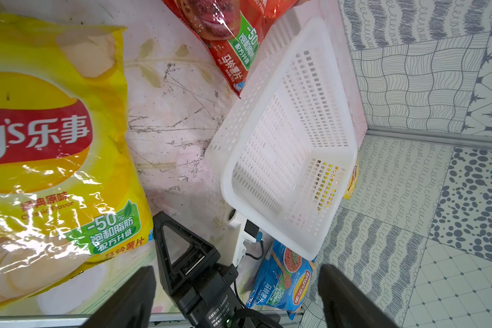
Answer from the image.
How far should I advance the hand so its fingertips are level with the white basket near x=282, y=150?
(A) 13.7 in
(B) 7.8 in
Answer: A
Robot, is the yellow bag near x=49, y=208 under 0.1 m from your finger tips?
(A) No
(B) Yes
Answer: A
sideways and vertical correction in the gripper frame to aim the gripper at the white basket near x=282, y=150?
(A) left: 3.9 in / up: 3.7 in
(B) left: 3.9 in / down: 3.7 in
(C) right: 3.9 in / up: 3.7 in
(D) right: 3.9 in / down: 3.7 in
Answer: D
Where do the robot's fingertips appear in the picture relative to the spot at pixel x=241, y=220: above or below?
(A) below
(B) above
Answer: A
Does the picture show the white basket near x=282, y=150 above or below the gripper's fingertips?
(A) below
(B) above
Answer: B
